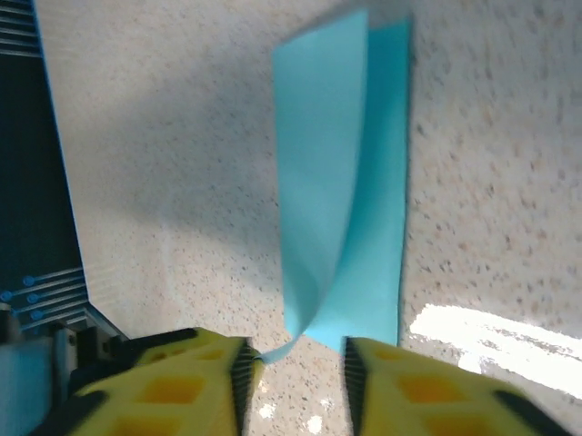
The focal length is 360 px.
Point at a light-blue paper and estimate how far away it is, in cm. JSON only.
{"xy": [340, 76], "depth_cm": 19.3}
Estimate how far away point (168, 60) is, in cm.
32.3
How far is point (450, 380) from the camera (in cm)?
6.6
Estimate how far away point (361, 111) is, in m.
0.188
